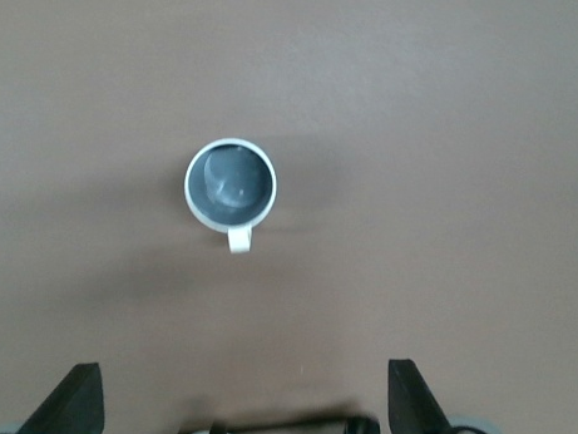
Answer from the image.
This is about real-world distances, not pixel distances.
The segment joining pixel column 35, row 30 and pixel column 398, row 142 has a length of 40.2 cm.
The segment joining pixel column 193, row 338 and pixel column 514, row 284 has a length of 37.1 cm.
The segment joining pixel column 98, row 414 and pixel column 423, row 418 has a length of 9.6 cm.
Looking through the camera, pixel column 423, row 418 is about 11.8 cm away.
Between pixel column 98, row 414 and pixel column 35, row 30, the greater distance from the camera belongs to pixel column 35, row 30.
